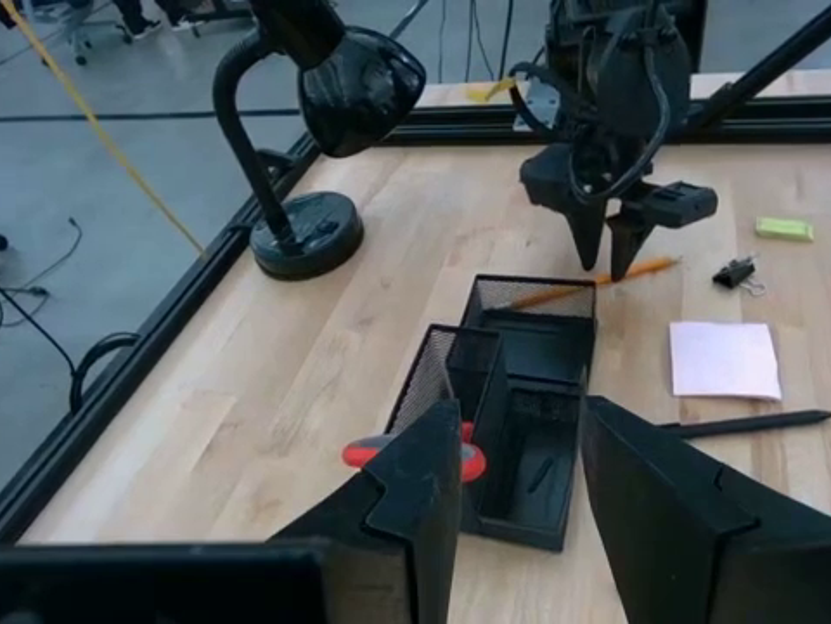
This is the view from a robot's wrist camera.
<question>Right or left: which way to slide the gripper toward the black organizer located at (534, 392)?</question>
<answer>Right</answer>
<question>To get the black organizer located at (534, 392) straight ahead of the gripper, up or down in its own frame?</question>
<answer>Down</answer>
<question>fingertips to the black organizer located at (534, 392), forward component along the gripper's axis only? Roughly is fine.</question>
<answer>~11 inches</answer>
